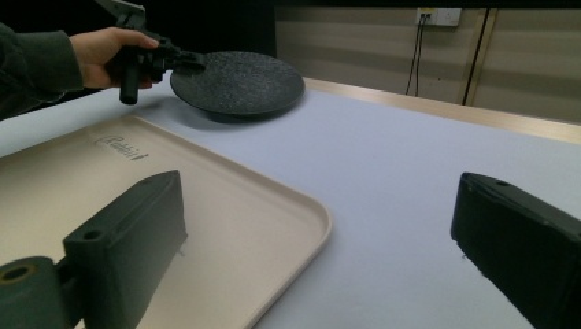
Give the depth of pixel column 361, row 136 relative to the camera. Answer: ~14.2 inches
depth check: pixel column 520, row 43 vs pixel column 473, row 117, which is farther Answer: pixel column 520, row 43
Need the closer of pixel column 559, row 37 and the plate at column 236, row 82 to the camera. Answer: the plate at column 236, row 82
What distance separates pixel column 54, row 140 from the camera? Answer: ~15.0 inches
